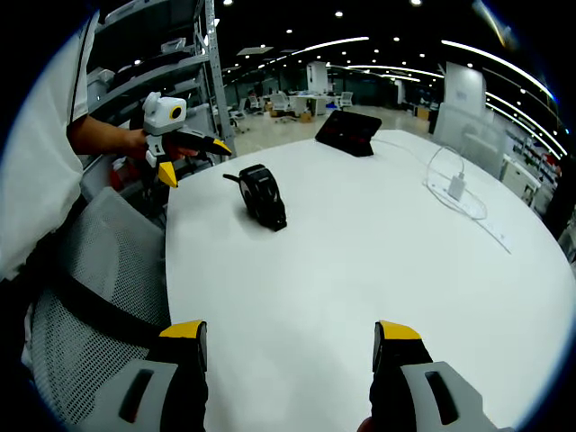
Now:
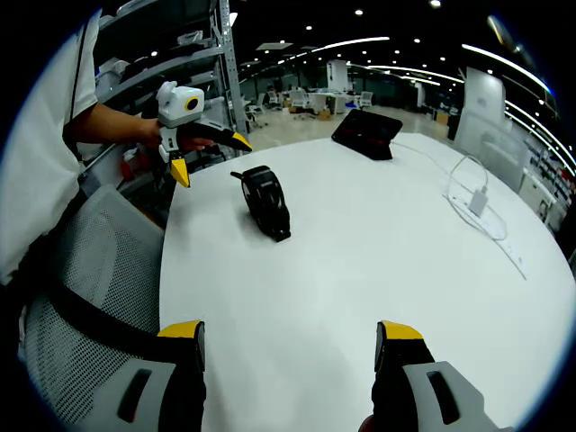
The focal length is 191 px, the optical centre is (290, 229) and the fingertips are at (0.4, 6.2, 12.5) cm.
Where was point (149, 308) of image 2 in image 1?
[157, 303]
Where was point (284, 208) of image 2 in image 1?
[280, 201]
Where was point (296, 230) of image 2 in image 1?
[291, 221]
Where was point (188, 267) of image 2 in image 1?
[190, 266]
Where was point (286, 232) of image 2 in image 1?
[282, 221]
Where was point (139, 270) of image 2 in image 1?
[143, 268]
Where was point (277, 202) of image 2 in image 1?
[274, 196]
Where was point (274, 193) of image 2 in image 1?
[271, 187]
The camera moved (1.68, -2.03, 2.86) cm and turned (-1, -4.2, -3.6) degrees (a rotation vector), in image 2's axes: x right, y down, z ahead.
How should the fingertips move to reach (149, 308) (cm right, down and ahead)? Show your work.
In image 1: (157, 303)
Lens distortion: too large to triangulate
Depth ~ 20.8 cm
Right of the camera ~ -20.9 cm
Down from the camera ~ 11.8 cm
Offset = (right, down, depth) - fingertips = (-20.9, 11.8, 20.8) - (0.4, 6.2, 12.5) = (-21.3, 5.6, 8.3) cm
Would closing now pinch that exact spot? no
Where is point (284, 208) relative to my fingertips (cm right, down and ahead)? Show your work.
In image 1: (280, 201)
Lens distortion: small
With the camera's turn undone = (280, 201) rotated by (1, 4.2, 3.6) degrees = (296, 197)
Parallax in x = 296 - 284 = 12 px
Pixels from centre = 296 - 290 = 6 px
Depth = (focal length * move right - pixels from centre * move ahead) / parallax = (191 * 1.68 - 6 * 2.86) / 12 = (320.88 - 17.16) / 12 = 303.72 / 12 = 25.3 cm
Right of the camera = (x - centre x) * depth / focal length = (284 - 290) * 25.3 / 191 = -0.8 cm
Down from the camera = (y - centre y) * depth / focal length = (208 - 229) * 25.3 / 191 = -2.8 cm
Offset = (right, down, depth) - fingertips = (-0.8, -2.8, 25.3) - (0.4, 6.2, 12.5) = (-1.2, -9.0, 12.8) cm
Would closing now pinch that exact spot? no
